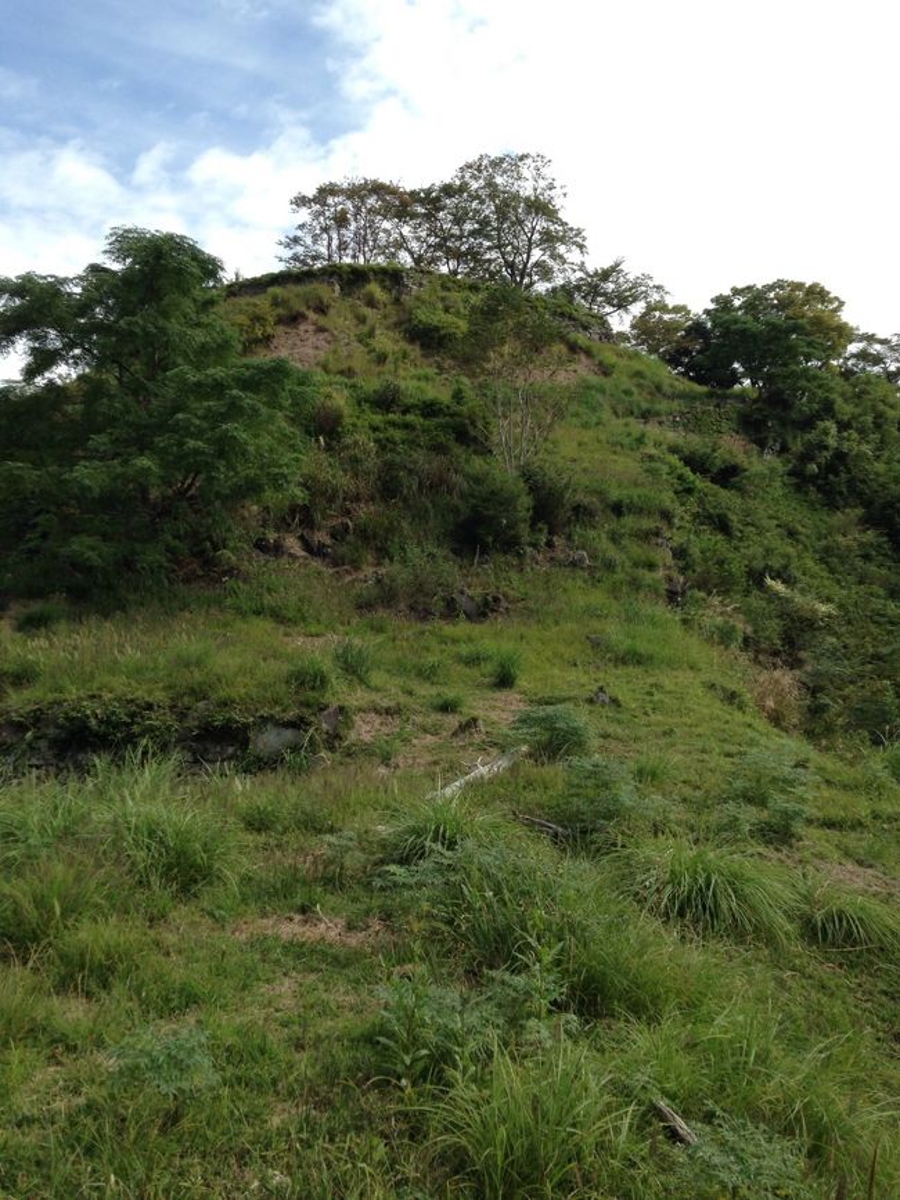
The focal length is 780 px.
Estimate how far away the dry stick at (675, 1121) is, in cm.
260.5
